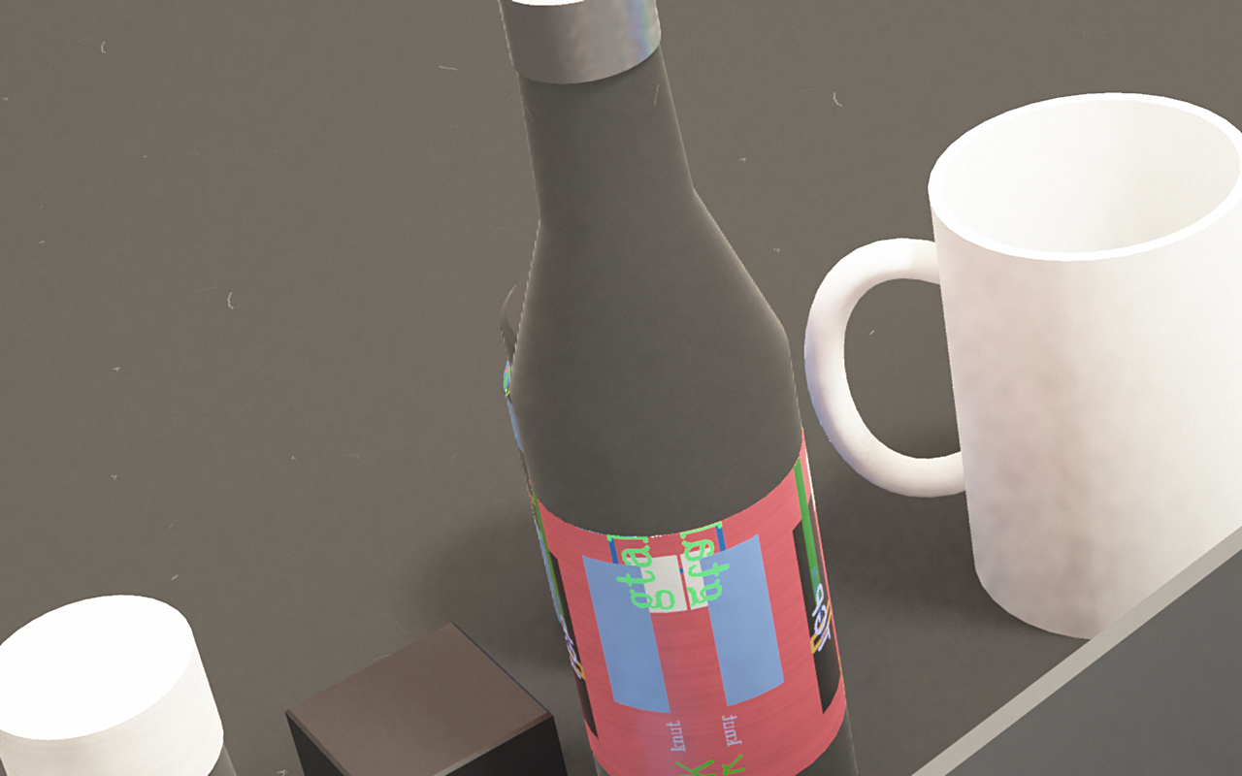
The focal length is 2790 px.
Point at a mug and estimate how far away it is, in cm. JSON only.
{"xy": [1072, 349], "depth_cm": 65.5}
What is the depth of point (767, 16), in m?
1.02
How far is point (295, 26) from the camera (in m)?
1.08
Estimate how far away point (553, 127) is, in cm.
54.5
